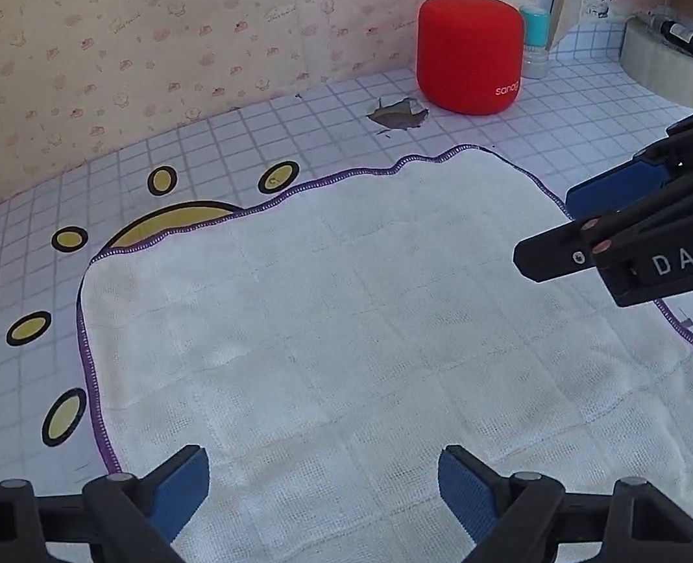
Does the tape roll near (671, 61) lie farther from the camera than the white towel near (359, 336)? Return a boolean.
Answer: True
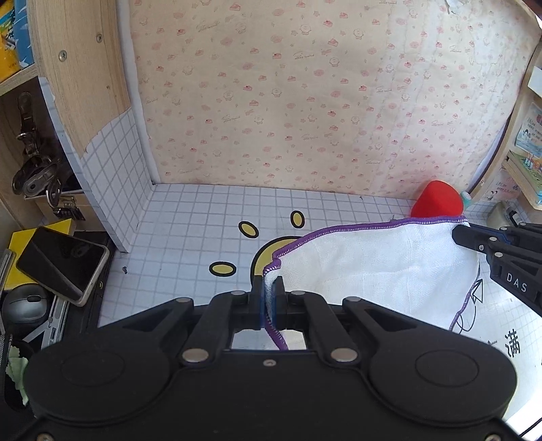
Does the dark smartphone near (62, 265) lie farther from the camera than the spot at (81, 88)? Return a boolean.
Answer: True
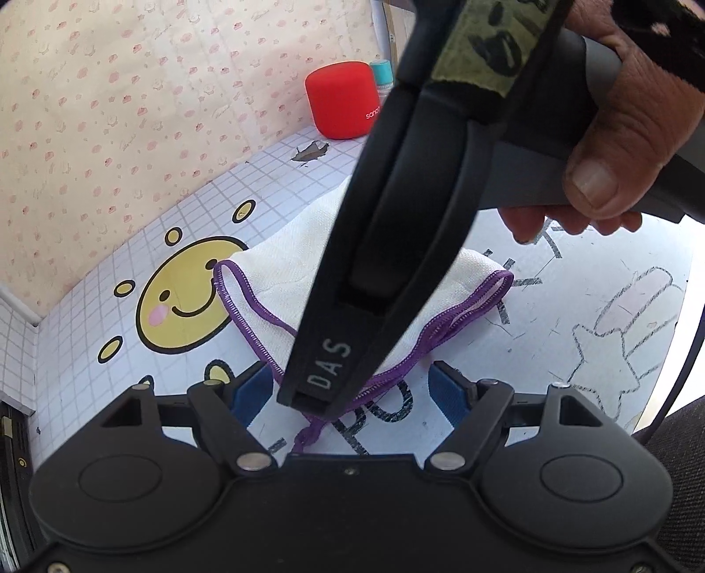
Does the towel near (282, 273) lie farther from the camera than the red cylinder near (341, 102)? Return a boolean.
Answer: False
